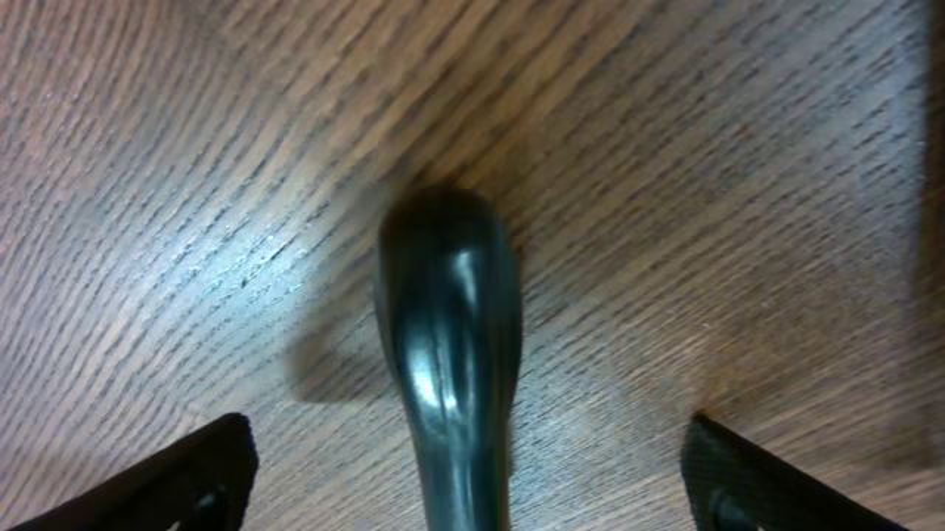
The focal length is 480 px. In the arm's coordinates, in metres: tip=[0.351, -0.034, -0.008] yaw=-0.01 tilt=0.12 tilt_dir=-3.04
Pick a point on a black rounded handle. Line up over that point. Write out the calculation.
Black rounded handle: at (448, 275)
Going straight down, the gripper lands at: (467, 439)
Offset right in the picture ≈ -0.002 m
Offset up in the picture ≈ 0.040 m
Picture right, in the arm's axes = (cos(yaw), sin(yaw)) = (cos(-0.01), sin(-0.01)) = (1.000, -0.010)
Picture up, in the arm's axes = (-sin(yaw), cos(yaw)) = (0.010, 1.000)
Move = offset right × picture right + offset up × picture up = -0.002 × (1.000, -0.010) + 0.040 × (0.010, 1.000) = (-0.002, 0.040) m
Goal = tip + move = (0.351, -0.034) + (-0.002, 0.040) = (0.349, 0.006) m
Length of the move = √((-0.002)² + 0.040²) = 0.040 m
Lined up already (within 0.02 m)? 0.040 ≥ 0.02, so no
